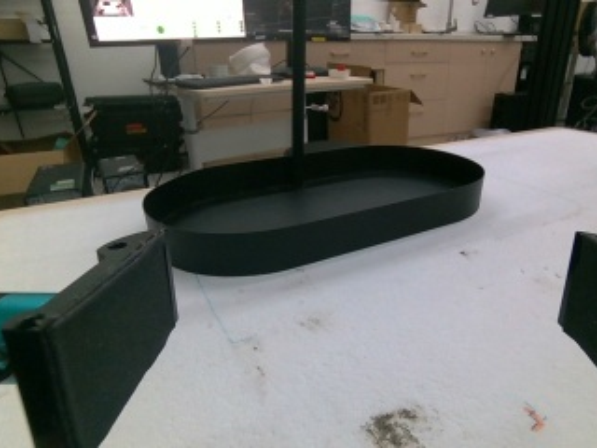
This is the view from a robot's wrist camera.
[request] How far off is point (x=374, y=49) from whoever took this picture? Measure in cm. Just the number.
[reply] 252.5
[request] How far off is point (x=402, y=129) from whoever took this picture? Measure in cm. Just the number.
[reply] 247.2
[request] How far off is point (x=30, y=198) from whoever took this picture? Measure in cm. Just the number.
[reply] 134.2
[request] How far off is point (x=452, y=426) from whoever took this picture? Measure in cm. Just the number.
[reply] 15.2
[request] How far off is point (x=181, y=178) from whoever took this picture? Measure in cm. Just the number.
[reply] 35.4
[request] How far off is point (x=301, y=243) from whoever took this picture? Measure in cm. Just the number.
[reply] 26.3
